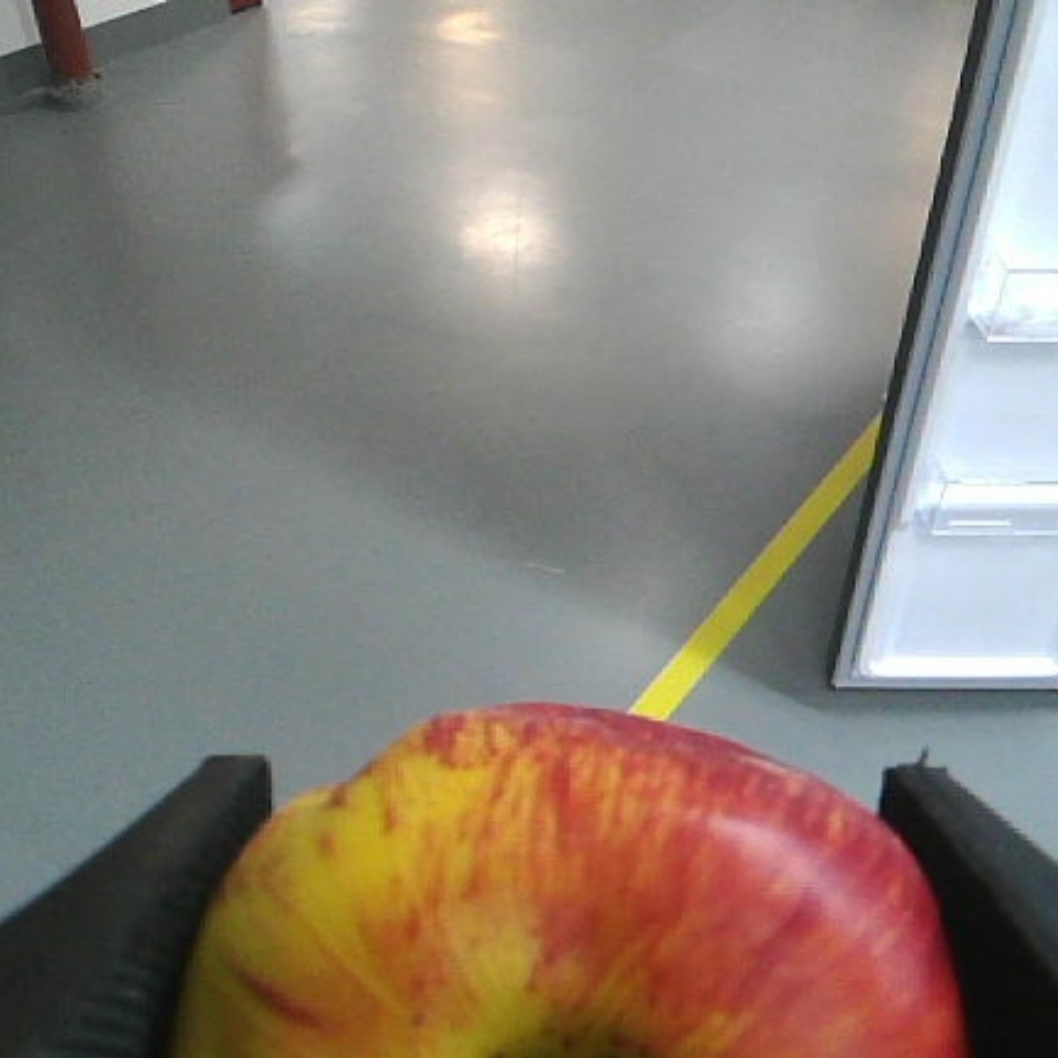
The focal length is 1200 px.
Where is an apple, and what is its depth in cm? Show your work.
Position in the image: (570, 939)
Endpoints: (199, 938), (941, 938)
Apparent span = 941 - 199 = 742 px
Physical span ≈ 5.9 cm
Distance from the camera = focal length * physical span / apparent span = 1200 * 5.9 / 742 = 9.5 cm
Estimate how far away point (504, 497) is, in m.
2.075
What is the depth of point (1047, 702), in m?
1.731
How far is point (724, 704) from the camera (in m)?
1.722
